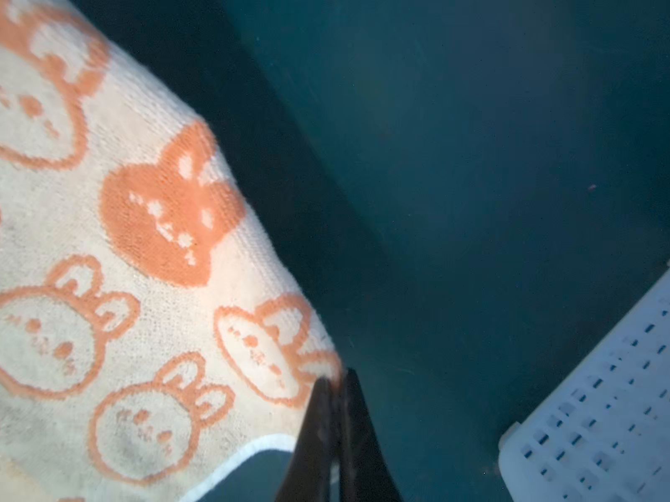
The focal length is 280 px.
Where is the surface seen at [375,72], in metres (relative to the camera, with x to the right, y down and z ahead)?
(0.018, -0.077, 0.127)

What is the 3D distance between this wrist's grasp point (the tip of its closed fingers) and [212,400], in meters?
0.050

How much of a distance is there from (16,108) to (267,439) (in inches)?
5.31

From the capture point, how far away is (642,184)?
170 millimetres

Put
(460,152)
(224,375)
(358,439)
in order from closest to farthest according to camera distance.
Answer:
1. (358,439)
2. (224,375)
3. (460,152)

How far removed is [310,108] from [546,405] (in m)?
0.206

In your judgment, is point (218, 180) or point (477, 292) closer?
point (218, 180)

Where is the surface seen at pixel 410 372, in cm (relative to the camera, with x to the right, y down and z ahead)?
(4.1, 6.2, 16.2)

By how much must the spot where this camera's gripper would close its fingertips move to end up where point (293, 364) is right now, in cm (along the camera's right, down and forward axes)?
(-0.9, -0.9, 0.3)

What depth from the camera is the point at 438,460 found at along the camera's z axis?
6.94 inches

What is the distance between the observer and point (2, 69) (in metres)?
0.072

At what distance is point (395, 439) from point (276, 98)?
180 millimetres

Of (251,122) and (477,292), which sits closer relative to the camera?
(251,122)

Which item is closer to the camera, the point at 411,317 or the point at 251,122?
the point at 251,122

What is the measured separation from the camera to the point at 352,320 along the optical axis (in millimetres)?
149

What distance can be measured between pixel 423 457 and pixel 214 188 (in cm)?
18.1

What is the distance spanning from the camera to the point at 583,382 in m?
0.174

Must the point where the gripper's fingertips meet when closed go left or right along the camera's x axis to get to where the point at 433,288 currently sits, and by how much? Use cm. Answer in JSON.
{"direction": "right", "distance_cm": 5.8}

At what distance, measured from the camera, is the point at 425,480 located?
177 mm

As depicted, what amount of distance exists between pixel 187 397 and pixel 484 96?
0.616 feet

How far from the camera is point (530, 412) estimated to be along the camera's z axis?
0.603ft

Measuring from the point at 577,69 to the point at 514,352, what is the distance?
0.147m

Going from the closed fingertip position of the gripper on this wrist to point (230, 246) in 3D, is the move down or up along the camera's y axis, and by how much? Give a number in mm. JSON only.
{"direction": "up", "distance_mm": 47}

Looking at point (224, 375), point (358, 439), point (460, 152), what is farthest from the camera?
point (460, 152)

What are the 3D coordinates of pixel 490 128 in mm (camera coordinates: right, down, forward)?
(79, -58, 144)

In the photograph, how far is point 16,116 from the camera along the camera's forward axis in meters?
0.078

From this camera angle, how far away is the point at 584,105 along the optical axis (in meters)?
0.153
